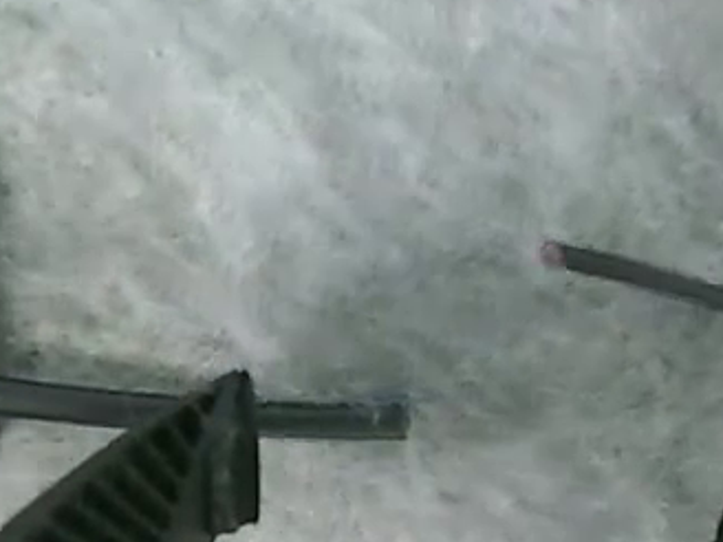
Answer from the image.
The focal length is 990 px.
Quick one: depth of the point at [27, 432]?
0.143 meters
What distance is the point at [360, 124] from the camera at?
0.141 meters
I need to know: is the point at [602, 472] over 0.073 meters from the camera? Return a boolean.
True
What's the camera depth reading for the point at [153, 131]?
0.138 meters
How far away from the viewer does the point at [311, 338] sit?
0.145 meters
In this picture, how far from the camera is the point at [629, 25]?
0.144 meters
